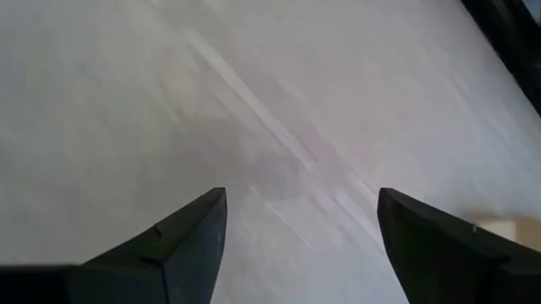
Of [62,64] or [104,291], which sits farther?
[62,64]

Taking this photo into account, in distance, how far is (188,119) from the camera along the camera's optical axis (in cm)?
19.0

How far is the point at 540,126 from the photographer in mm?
240

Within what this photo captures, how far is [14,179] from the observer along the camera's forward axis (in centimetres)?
17.3

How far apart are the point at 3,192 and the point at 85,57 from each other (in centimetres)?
8.8

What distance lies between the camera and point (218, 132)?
194 millimetres

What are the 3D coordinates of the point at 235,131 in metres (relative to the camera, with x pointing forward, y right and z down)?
(0.196, -0.022, -0.013)

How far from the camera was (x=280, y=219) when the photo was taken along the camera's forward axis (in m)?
0.204

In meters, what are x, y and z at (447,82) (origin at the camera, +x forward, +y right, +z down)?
(0.223, 0.127, -0.050)

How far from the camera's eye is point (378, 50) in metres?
0.212

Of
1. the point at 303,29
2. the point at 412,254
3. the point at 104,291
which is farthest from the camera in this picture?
the point at 303,29

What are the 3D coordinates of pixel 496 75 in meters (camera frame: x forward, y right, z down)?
(0.231, 0.169, -0.057)

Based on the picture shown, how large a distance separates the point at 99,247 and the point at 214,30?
0.148 metres

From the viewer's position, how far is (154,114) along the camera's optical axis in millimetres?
186

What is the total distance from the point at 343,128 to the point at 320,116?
0.059 ft

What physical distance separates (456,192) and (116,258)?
9.35 inches

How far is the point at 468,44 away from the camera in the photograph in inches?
8.86

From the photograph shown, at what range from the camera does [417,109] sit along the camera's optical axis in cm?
22.0

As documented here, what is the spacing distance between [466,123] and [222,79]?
0.585 feet

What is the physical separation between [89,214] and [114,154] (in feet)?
0.125

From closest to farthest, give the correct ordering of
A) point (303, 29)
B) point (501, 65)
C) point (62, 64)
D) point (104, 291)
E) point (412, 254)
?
point (104, 291), point (412, 254), point (62, 64), point (303, 29), point (501, 65)

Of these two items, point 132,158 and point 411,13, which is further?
point 411,13

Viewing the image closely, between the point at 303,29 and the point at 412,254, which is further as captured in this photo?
the point at 303,29
